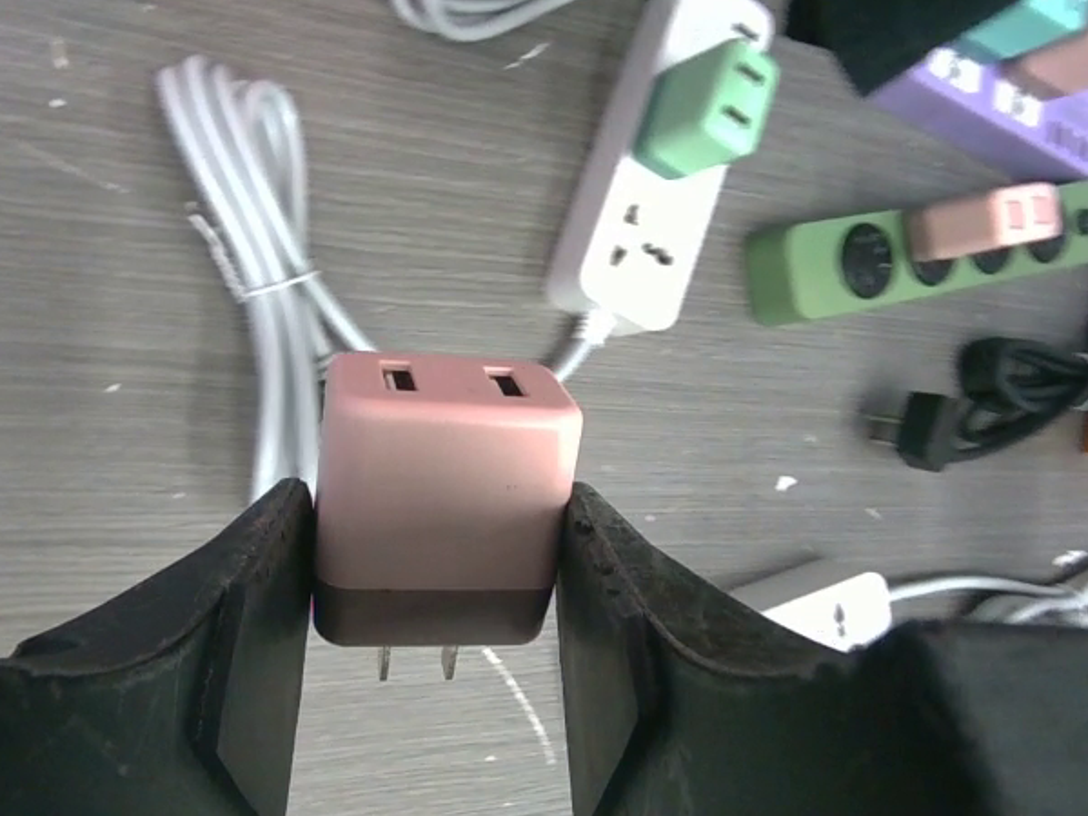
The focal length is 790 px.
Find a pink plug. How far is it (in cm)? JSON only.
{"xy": [449, 447], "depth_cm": 11.7}
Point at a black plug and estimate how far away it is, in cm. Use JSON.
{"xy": [919, 433], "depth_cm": 37.9}
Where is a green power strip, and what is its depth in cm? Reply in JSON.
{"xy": [829, 269], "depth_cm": 36.5}
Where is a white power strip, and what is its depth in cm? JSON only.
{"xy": [636, 224], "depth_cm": 32.5}
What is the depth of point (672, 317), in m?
0.332
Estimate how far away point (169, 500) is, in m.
0.289
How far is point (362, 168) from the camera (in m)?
0.313
